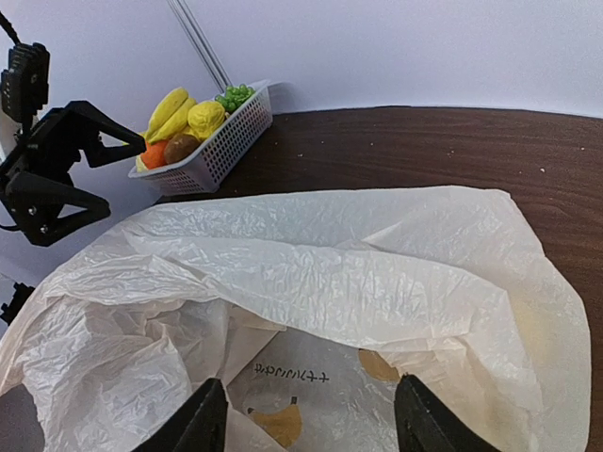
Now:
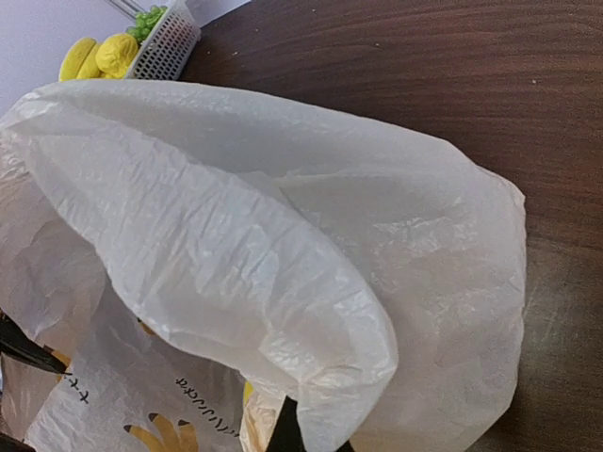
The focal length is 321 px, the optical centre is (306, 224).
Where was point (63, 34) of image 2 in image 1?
[157, 71]
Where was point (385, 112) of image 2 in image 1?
hidden
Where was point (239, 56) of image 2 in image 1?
[304, 159]
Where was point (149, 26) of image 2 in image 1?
[236, 102]
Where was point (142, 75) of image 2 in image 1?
[221, 143]
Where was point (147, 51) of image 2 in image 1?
[230, 124]
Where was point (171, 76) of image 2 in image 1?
[240, 151]
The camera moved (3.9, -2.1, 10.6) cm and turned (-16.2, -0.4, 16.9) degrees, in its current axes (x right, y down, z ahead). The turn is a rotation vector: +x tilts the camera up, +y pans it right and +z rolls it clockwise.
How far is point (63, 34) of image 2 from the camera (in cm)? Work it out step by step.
Same point in image 1: (157, 71)
Lens distortion: too large to triangulate
Depth by eye ≈ 50.5 cm
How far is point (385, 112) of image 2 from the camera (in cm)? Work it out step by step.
Same point in image 1: hidden, so can't triangulate
Depth by eye ≈ 22.9 cm
